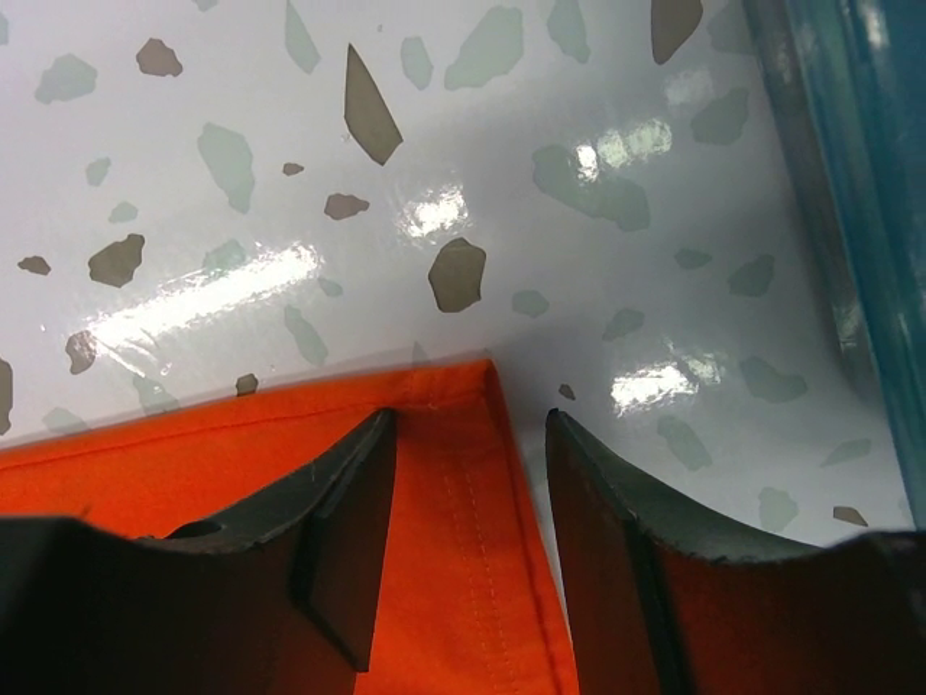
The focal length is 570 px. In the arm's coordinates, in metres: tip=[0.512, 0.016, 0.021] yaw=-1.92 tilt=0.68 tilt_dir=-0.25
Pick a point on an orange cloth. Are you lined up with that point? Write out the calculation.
Orange cloth: pixel (470, 623)
Going straight down, the gripper lands at: (470, 422)
Gap right in the image ≈ 0.000 m
Gap up in the image ≈ -0.066 m
Image right, in the arm's axes = (cos(yaw), sin(yaw)) = (cos(-1.92), sin(-1.92)) = (-0.342, -0.940)
Image up, in the arm's axes = (-sin(yaw), cos(yaw)) = (0.940, -0.342)
Move = gap right · image right + gap up · image up = 0.000 · (-0.342, -0.940) + (-0.066) · (0.940, -0.342) = (-0.062, 0.023) m
Goal = tip + move = (0.512, 0.016) + (-0.062, 0.023) = (0.450, 0.039) m
Length of the move = √((-0.062)² + 0.023²) = 0.066 m
Lined up (within 0.02 m)? 0.066 ≥ 0.02, so no
